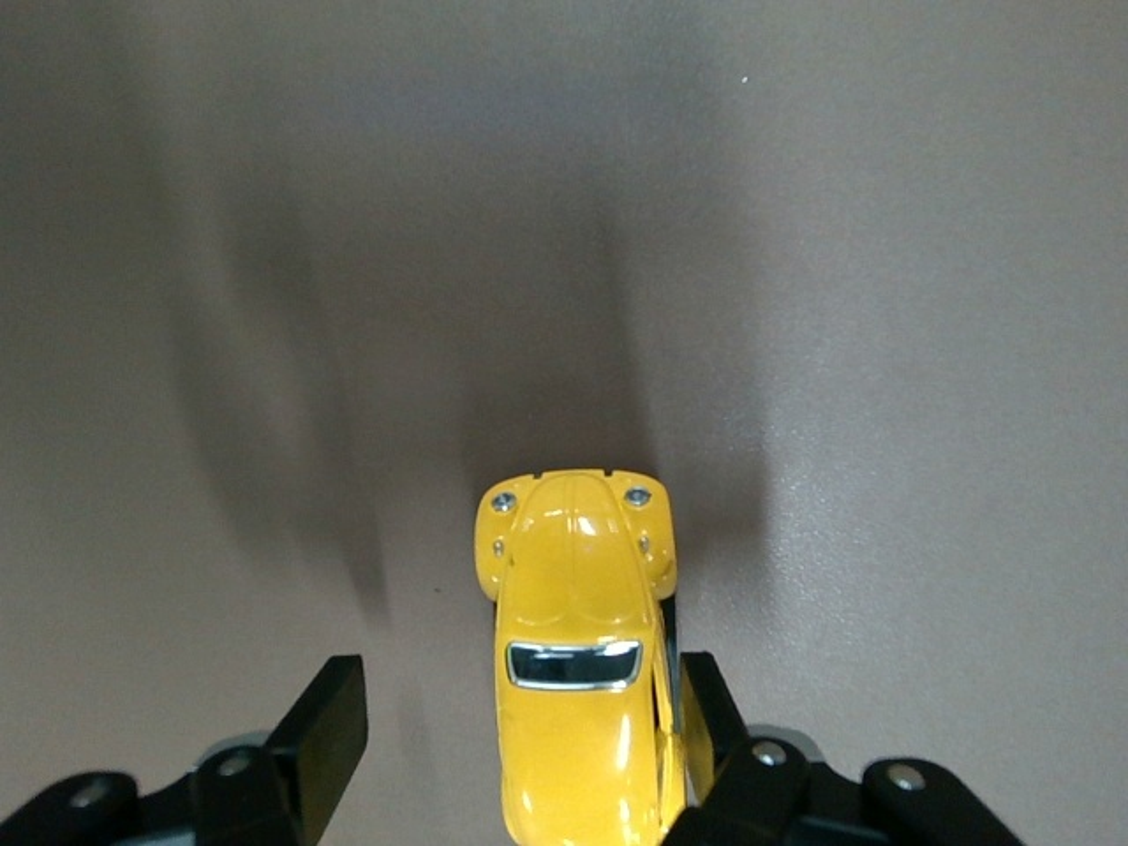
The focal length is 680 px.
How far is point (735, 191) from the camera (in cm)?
15.8
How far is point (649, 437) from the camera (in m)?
0.170
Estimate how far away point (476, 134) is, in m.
0.163
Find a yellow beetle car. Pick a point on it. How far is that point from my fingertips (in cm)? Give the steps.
Where the fingertips would meet: pixel (523, 674), depth ≈ 16.4 cm
Yellow beetle car: pixel (573, 545), depth ≈ 14.1 cm
Ahead = object depth − fingertip depth = 14.1 − 16.4 = -2.3 cm
Right of the fingertips ≈ 1.2 cm
Down from the fingertips ≈ -3.5 cm
Straight-line distance = √(ahead² + right² + down²) = √((-2.3)² + 1.2² + (-3.5)²) = 4.4 cm
